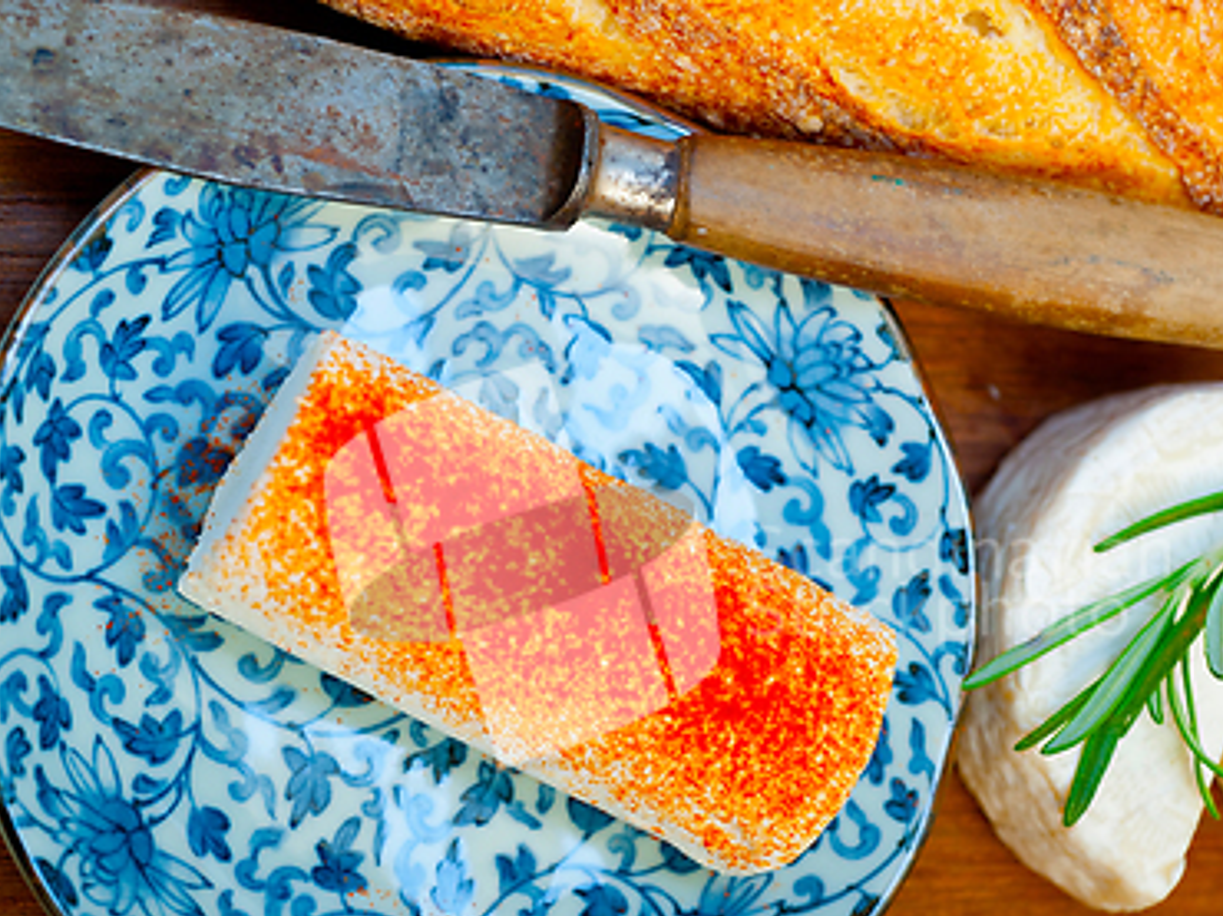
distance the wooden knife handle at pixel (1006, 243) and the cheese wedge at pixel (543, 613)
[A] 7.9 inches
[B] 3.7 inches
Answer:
[B]
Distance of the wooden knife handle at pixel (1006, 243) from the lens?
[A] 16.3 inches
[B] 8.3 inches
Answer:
[B]
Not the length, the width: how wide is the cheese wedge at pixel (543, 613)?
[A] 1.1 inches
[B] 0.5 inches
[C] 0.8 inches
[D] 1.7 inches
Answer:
[D]
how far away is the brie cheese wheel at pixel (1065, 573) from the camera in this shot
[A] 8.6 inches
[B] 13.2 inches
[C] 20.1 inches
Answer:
[A]
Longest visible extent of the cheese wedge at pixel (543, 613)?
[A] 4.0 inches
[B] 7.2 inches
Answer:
[A]
